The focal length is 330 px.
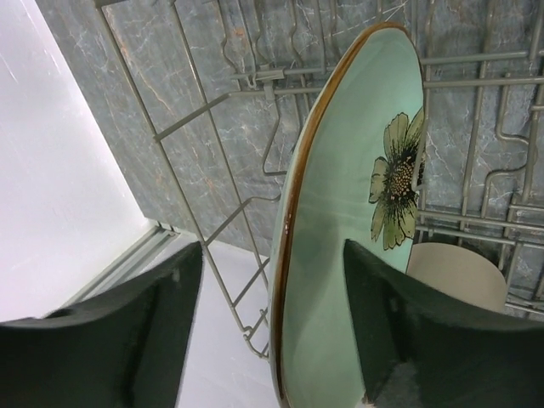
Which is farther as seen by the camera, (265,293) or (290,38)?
(265,293)

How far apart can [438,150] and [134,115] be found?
32.8 centimetres

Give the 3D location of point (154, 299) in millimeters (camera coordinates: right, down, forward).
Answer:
(-33, 25, 89)

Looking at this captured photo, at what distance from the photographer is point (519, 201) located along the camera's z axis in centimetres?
22.6

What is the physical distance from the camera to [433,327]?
6.3cm

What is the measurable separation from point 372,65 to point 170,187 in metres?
0.37

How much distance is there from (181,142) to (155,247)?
26.3 cm

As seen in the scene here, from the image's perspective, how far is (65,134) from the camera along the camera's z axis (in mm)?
434

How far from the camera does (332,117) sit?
10.7cm

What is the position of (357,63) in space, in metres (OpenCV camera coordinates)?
(0.028, -0.049, 0.115)

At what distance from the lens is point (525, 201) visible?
0.22 m

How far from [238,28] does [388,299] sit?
0.784 ft

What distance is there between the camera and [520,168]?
213 mm

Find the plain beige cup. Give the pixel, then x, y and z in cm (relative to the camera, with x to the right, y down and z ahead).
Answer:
(455, 272), at (13.0, 4.9, 24.1)

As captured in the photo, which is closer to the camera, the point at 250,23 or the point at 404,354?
the point at 404,354

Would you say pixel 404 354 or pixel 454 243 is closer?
pixel 404 354

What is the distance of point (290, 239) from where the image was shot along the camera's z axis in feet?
0.32

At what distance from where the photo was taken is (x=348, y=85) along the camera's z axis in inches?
4.44
